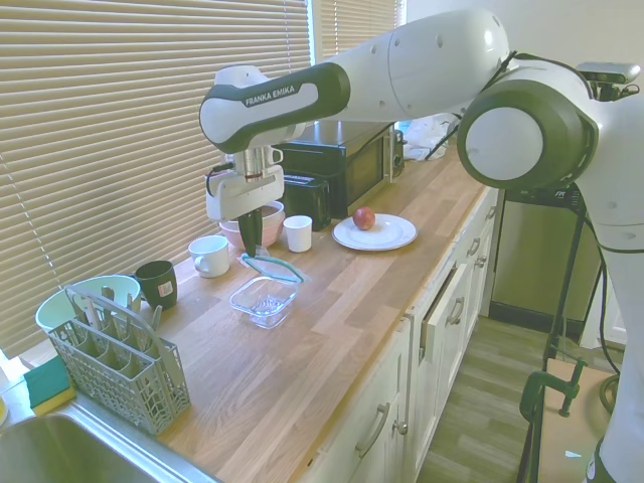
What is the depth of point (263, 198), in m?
0.786
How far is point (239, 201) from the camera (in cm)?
72.7
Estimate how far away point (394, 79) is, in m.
0.460
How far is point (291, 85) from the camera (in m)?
0.499
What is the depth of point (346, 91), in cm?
47.6
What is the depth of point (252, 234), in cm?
78.5
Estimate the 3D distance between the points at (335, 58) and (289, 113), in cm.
8.7
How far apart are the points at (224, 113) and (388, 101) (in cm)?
23.0
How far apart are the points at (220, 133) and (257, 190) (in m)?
0.203
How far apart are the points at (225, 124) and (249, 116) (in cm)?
4.0
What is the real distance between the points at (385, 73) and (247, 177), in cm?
34.9
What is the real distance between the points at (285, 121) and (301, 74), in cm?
6.1
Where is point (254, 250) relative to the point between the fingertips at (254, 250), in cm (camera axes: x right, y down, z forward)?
0.2, 0.0, -1.3
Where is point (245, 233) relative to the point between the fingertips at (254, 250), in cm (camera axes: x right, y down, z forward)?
-1.4, -3.3, -2.4
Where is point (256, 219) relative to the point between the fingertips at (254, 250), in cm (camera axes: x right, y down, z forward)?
0.9, -6.0, -2.8
